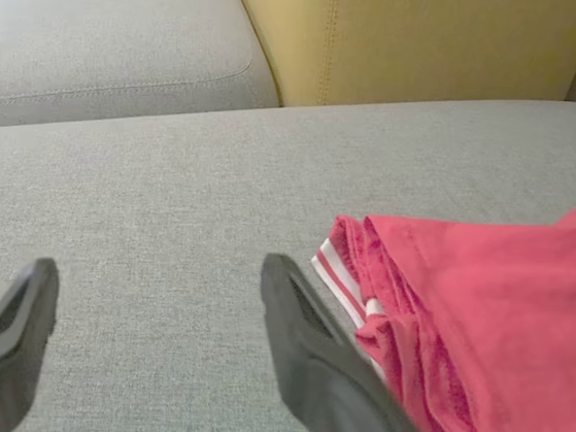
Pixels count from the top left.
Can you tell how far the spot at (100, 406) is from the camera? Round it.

0.21 m

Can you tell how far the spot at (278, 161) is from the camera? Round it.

0.38 m

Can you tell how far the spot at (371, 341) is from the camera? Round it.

0.23 m

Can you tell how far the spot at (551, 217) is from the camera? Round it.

0.35 m

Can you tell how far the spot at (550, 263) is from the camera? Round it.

0.25 m

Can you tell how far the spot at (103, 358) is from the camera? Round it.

0.23 m

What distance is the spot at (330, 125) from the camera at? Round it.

0.44 m

